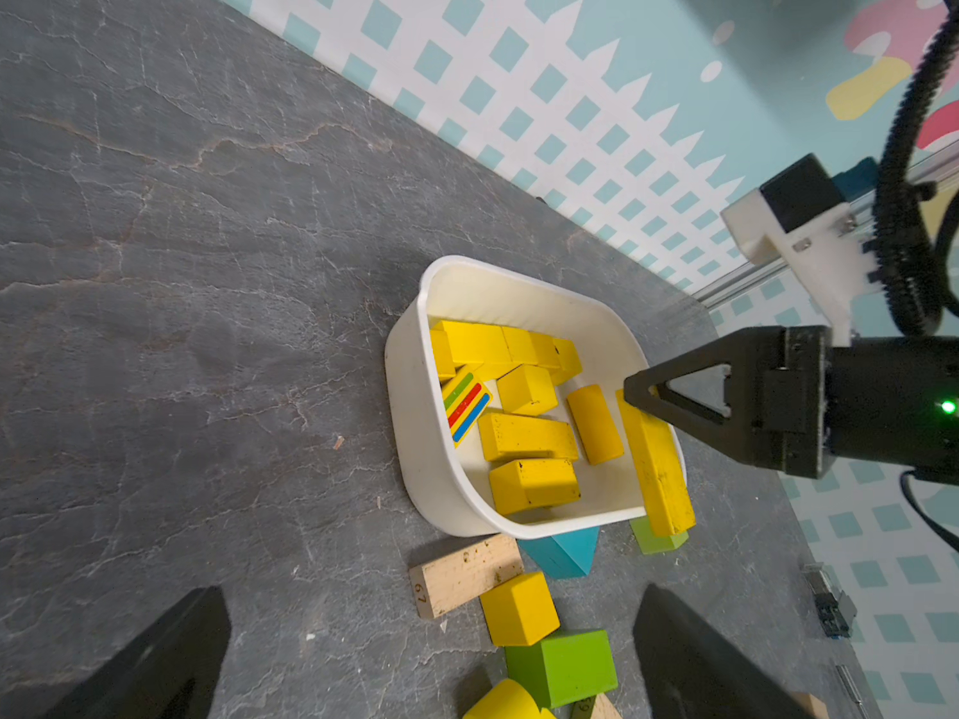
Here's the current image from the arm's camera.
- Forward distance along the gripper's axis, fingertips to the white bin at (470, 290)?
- Roughly 228 millimeters.
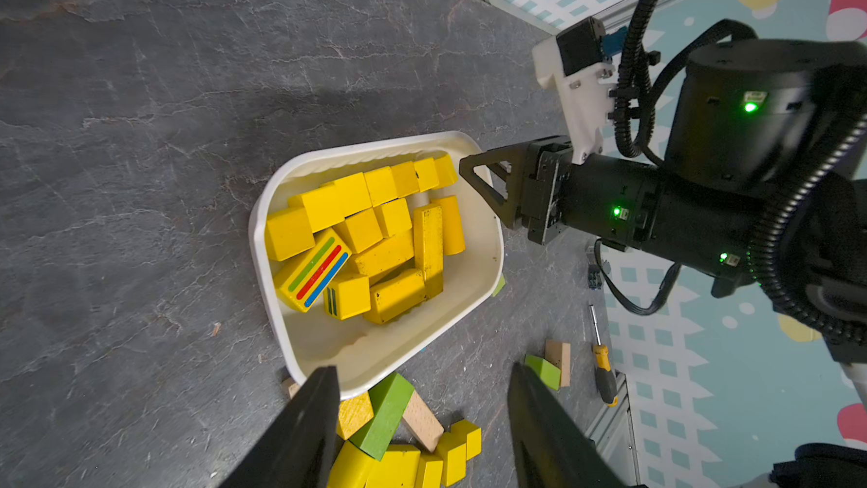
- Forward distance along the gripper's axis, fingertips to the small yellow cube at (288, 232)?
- Roughly 141 millimeters.
